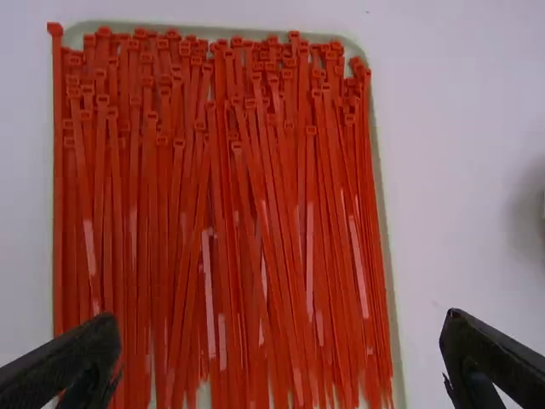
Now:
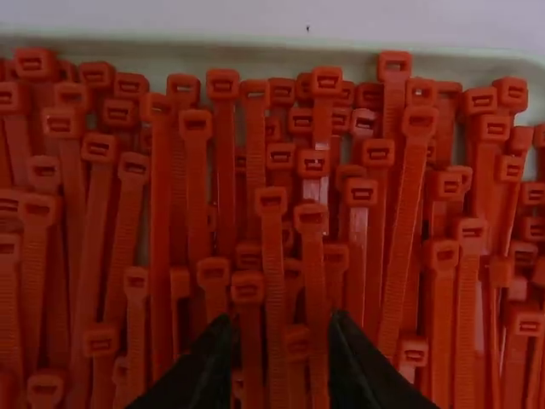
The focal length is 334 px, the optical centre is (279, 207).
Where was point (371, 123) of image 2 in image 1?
[288, 56]
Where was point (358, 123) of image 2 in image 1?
[284, 56]
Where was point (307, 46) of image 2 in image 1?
[264, 31]
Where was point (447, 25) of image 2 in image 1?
[315, 27]
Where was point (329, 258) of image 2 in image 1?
[278, 97]
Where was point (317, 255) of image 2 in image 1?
[273, 95]
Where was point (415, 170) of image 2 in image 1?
[304, 67]
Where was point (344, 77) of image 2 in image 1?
[278, 42]
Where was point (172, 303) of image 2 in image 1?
[224, 112]
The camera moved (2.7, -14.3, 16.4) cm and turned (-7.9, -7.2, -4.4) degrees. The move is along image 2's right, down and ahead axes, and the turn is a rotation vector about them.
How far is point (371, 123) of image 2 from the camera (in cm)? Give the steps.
Same point in image 1: (288, 56)
Lens distortion: small
Without the rotation = (288, 56) rotated by (7.9, 7.2, 4.4) degrees = (347, -3)
Parallax in y = -3 - 123 = -126 px
Pixels from centre = -3 - 207 = -210 px
Depth = (focal length × move down - pixels from centre × move ahead) / parallax = (334 × (-14.3) - (-210) × 16.4) / (-126) = (-4776.2 - (-3444)) / (-126) = -1332.2 / (-126) = 10.6 cm
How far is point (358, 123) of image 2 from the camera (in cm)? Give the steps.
Same point in image 1: (284, 56)
Lens distortion: small
Without the rotation = (284, 56) rotated by (7.9, 7.2, 4.4) degrees = (343, -3)
Parallax in y = -3 - 123 = -126 px
Pixels from centre = -3 - 207 = -210 px
Depth = (focal length × move down - pixels from centre × move ahead) / parallax = (334 × (-14.3) - (-210) × 16.4) / (-126) = (-4776.2 - (-3444)) / (-126) = -1332.2 / (-126) = 10.6 cm
